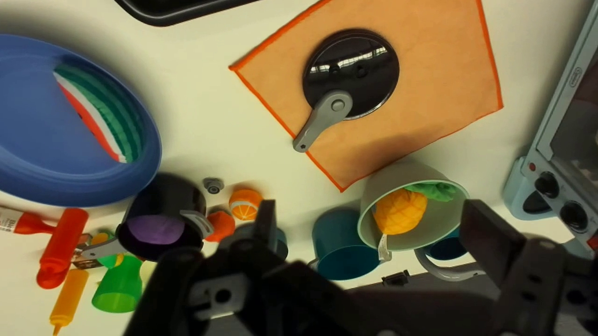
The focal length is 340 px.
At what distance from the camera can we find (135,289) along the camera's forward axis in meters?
0.60

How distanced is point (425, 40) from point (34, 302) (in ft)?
2.89

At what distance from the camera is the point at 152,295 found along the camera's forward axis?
9.2cm

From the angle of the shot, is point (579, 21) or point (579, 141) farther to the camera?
point (579, 141)

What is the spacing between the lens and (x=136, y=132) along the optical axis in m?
0.41

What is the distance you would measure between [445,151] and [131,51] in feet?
1.52

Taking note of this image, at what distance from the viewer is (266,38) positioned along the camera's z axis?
0.39 metres

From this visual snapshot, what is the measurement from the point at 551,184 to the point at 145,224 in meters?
0.57

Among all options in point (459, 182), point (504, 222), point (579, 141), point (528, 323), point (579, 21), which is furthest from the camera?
point (459, 182)

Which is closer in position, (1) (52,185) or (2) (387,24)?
(2) (387,24)

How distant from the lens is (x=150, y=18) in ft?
1.10

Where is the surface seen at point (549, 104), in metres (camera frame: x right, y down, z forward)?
(0.368, -0.096, 0.507)

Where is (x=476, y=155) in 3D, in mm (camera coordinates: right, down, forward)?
(290, -23, 564)

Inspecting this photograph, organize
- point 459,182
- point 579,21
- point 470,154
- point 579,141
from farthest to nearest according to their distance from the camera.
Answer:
point 459,182
point 470,154
point 579,141
point 579,21

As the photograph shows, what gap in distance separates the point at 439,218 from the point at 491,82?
0.714 ft

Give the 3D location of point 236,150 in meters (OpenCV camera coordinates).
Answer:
(-0.093, -0.027, 0.497)

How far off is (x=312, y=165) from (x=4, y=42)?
389mm

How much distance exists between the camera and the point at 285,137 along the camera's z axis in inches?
19.35

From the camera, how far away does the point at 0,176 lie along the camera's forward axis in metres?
0.45

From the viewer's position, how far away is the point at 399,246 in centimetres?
56.4

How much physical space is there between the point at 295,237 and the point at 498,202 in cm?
40.0

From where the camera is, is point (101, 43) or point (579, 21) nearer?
point (101, 43)

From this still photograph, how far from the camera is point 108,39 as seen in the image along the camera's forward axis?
1.220ft
